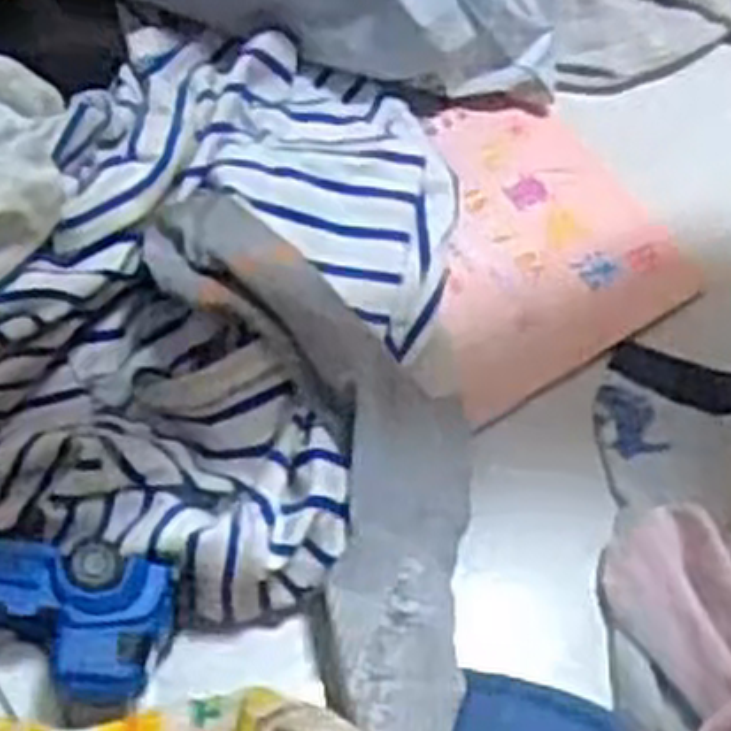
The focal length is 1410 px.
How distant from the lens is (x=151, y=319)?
22.36 inches

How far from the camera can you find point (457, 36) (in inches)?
24.63

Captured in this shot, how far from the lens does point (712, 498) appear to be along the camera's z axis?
1.926ft

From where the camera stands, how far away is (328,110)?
0.649m

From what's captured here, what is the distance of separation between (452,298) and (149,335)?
0.129 meters

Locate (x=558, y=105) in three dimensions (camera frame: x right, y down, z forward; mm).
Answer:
(88, -120, 660)

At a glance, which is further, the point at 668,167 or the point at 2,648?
the point at 668,167

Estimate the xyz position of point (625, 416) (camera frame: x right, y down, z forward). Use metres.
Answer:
(0.105, 0.020, 0.594)

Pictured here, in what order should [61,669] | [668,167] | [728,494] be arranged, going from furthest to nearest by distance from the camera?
[668,167] > [728,494] > [61,669]

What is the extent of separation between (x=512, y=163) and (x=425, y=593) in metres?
0.208

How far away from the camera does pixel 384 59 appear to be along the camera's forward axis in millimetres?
636

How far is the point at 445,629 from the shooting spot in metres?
0.534

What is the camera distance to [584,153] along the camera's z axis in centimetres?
65.5

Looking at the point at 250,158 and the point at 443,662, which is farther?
the point at 250,158

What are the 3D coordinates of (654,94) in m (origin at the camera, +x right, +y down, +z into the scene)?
(0.134, -0.127, 0.677)

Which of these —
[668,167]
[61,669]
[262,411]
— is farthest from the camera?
[668,167]

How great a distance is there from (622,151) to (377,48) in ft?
0.405

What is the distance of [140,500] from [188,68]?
0.213 meters

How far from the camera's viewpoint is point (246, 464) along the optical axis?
0.535 m

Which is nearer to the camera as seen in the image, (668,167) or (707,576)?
(707,576)

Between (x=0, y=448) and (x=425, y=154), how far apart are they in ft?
0.752

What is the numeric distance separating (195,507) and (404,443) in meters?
0.092

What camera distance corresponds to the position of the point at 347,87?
2.143 feet
